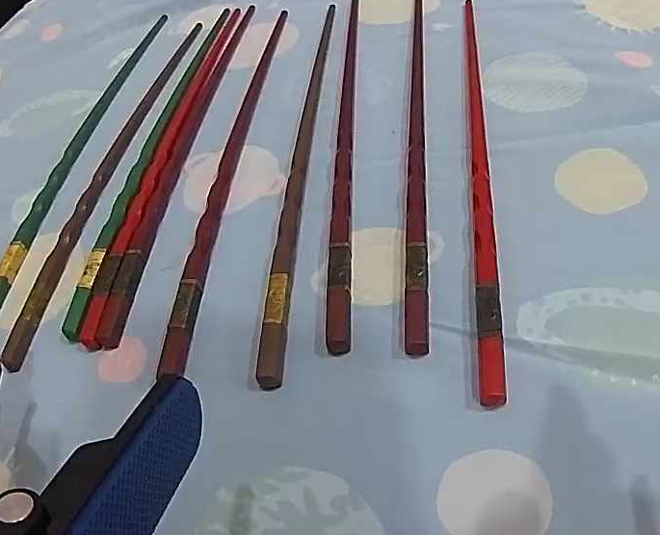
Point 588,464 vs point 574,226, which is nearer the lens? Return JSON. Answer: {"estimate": "point 588,464"}
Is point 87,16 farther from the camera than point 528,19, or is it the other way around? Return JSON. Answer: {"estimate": "point 87,16"}
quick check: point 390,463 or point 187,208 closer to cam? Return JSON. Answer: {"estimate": "point 390,463"}
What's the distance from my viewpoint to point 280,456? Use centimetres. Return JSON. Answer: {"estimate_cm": 16.4}
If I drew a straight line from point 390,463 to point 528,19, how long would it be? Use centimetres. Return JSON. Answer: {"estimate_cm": 24.3}
